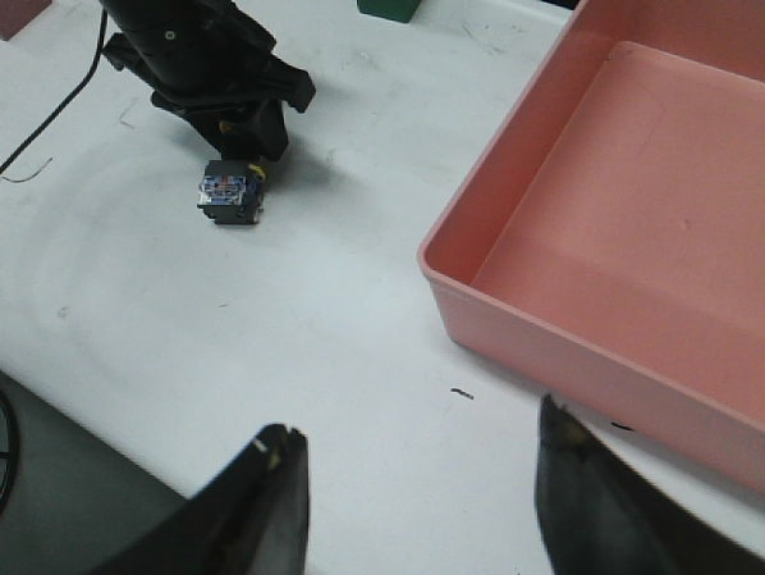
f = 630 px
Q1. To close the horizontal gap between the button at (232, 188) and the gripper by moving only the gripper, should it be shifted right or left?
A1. Left

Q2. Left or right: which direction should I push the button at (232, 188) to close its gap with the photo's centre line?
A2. Right

